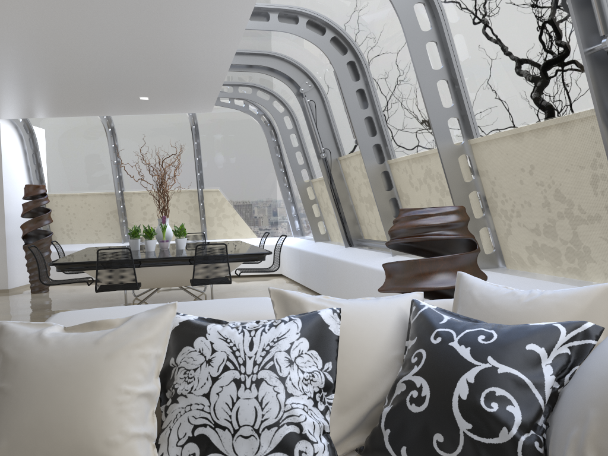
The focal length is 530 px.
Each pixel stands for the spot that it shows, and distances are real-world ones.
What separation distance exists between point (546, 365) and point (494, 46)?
106 inches

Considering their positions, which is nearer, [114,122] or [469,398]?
[469,398]

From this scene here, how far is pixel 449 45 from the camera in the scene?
3945mm

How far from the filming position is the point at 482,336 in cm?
150

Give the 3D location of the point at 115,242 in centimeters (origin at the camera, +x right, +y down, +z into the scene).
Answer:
(-375, 29, 1049)

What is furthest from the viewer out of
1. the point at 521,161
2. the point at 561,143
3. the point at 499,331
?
the point at 521,161

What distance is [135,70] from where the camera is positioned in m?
6.01

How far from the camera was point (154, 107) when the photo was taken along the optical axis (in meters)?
8.12

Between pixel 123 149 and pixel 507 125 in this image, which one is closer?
pixel 507 125

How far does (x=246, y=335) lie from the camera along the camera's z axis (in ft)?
5.16

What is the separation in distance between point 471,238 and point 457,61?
1.55 m

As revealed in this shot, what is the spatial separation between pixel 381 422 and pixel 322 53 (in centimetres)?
520

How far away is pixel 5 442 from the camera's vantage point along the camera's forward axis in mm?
1331

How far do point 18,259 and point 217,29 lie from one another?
6.75 metres

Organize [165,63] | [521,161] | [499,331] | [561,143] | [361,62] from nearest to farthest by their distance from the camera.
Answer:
1. [499,331]
2. [561,143]
3. [521,161]
4. [361,62]
5. [165,63]

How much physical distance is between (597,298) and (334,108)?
533 cm

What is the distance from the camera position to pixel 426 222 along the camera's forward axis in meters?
3.09

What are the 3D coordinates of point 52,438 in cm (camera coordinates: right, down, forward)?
(-63, 53, 132)

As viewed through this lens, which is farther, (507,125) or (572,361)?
(507,125)

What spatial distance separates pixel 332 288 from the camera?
6.85 m

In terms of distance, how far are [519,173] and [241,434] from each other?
2.88m

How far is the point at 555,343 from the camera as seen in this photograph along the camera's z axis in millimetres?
1433

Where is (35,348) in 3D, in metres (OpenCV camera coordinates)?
(-0.75, 0.34, 1.47)
